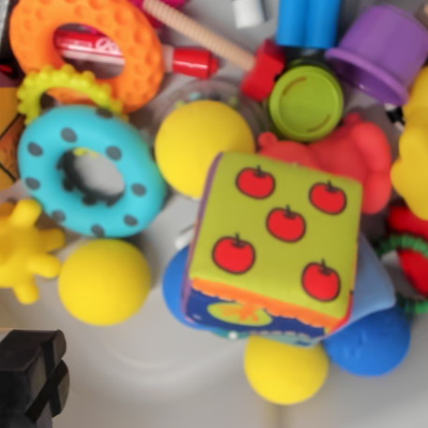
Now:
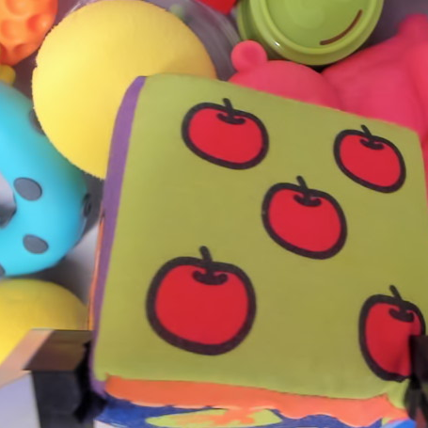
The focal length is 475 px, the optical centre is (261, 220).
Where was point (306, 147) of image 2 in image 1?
[294, 188]
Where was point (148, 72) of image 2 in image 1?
[217, 137]
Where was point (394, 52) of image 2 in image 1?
[348, 135]
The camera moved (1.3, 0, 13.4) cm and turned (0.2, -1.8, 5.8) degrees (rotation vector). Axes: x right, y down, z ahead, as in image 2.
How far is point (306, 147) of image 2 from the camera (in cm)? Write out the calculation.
In image 1: (294, 188)
Lens distortion: small
With the camera's turn undone = (294, 188) rotated by (-0.2, 1.8, -5.8) degrees = (306, 186)
Shift in y = 186 - 147 = 39 px
Pixels from centre = 186 - 220 = -34 px
Depth = (focal length * move down - pixels from centre * move ahead) / shift = (475 * 0 - (-34) * 13.4) / 39 = (0 - (-455.6)) / 39 = 455.6 / 39 = 11.7 cm
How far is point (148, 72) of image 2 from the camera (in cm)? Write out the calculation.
In image 1: (217, 137)
Lens distortion: small
With the camera's turn undone = (217, 137) rotated by (-0.2, 1.8, -5.8) degrees = (224, 143)
Shift in x = 224 - 148 = 76 px
Pixels from centre = 224 - 261 = -37 px
Depth = (focal length * move right - pixels from centre * move ahead) / shift = (475 * 1.3 - (-37) * 13.4) / 76 = (617.5 - (-495.8)) / 76 = 1113.3 / 76 = 14.6 cm
